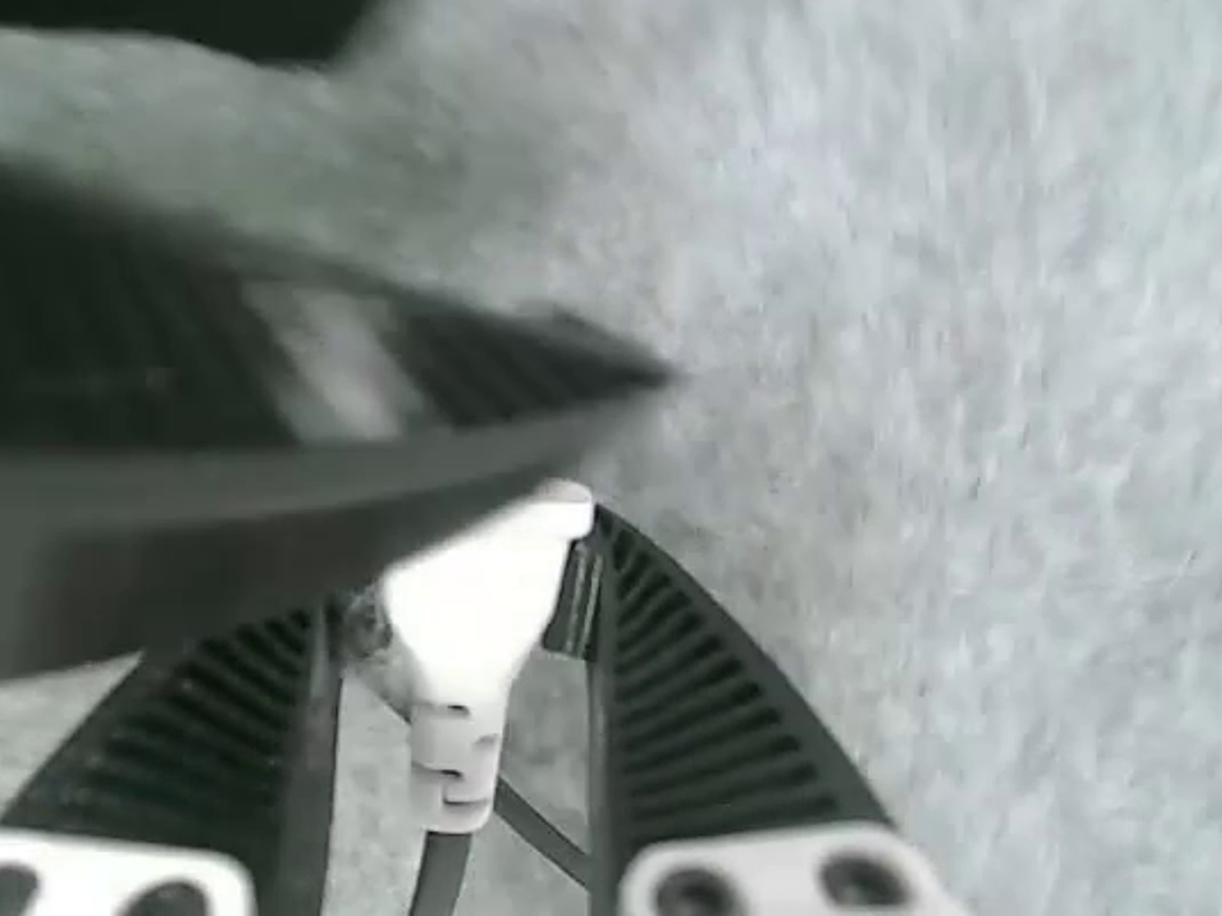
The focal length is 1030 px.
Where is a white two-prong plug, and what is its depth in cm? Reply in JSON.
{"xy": [469, 615], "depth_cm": 11.5}
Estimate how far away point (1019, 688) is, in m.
0.23
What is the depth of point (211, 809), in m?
0.08
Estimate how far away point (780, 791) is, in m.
0.08
